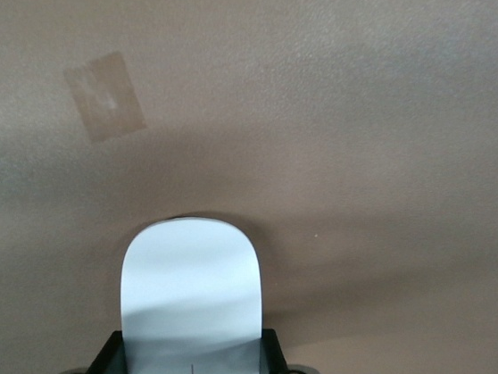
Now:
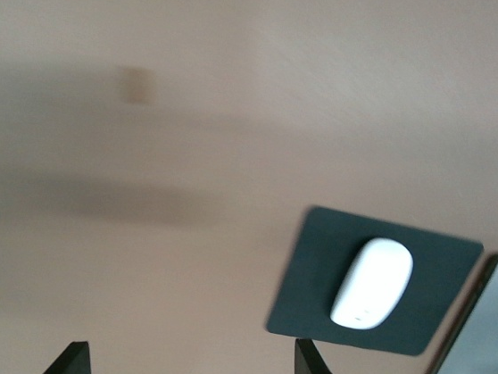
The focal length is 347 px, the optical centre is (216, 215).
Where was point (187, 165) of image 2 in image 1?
[274, 224]
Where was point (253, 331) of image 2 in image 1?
out of view
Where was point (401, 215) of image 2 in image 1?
out of view
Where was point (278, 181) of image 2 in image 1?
[475, 194]
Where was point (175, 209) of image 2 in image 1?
[273, 317]
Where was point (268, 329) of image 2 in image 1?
out of view
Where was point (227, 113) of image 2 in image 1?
[328, 87]
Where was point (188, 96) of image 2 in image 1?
[235, 80]
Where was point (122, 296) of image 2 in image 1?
out of view
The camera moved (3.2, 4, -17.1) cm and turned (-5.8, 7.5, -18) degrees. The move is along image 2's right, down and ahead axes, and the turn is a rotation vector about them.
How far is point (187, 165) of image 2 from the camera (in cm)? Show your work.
Match in image 1: (274, 224)
Lens distortion: small
Without the rotation = (274, 224) rotated by (5.8, -7.5, 18) degrees = (229, 200)
Shift in x = 229 - 187 = 42 px
Pixels from centre = 229 - 216 = 13 px
Depth = (focal length * move right - pixels from centre * move ahead) / shift = (347 * 3.2 - 13 * (-17.1)) / 42 = (1110.4 - (-222.3)) / 42 = 1332.7 / 42 = 31.7 cm
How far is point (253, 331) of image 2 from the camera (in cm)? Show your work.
Match in image 1: out of view, so can't triangulate
Depth ~ 39.7 cm
